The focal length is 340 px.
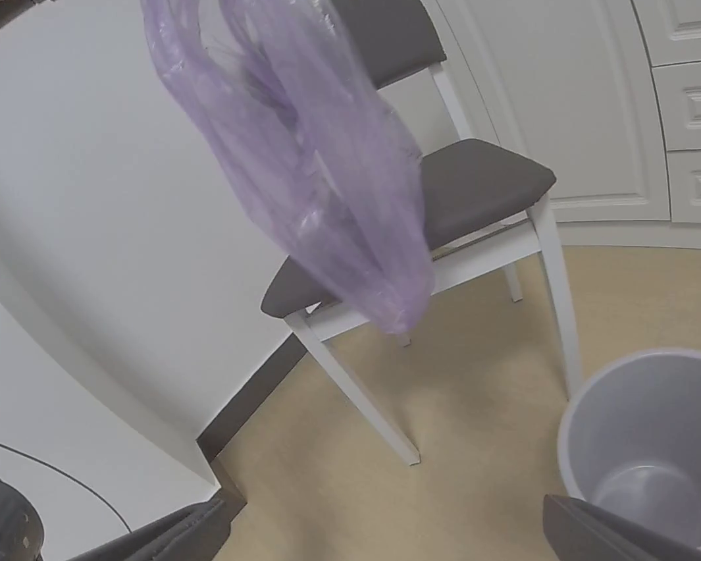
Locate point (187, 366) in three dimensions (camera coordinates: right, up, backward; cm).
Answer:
(-49.1, -24.2, -95.0)

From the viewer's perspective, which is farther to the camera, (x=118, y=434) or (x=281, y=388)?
(x=281, y=388)

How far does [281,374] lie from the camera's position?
1122 millimetres

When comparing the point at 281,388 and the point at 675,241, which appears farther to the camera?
the point at 281,388

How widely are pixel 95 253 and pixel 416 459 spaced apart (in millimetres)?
949

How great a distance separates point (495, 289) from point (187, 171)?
958 millimetres

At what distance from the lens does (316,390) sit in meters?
0.982

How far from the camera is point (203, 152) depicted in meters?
0.991

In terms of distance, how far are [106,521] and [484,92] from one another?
53.71 inches

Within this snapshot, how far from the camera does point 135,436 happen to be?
616mm

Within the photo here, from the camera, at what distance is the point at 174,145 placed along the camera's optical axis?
3.078 feet

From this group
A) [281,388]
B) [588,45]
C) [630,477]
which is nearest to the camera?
[630,477]

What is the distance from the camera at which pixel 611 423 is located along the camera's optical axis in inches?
13.06

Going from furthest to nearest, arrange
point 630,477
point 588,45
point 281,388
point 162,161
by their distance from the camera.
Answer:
point 281,388 → point 162,161 → point 588,45 → point 630,477

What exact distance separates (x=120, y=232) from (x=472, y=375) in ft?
3.222

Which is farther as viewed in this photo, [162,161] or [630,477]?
[162,161]

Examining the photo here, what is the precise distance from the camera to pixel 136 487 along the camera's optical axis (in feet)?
1.995

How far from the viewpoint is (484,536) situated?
41.8cm

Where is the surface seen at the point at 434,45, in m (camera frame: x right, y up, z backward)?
(0.145, 0.439, -0.568)

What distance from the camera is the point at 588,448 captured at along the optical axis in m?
0.329

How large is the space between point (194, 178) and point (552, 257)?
0.968 metres

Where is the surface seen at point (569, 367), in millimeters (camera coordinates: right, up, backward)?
(338, -125, -453)

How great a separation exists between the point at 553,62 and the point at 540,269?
1.751ft
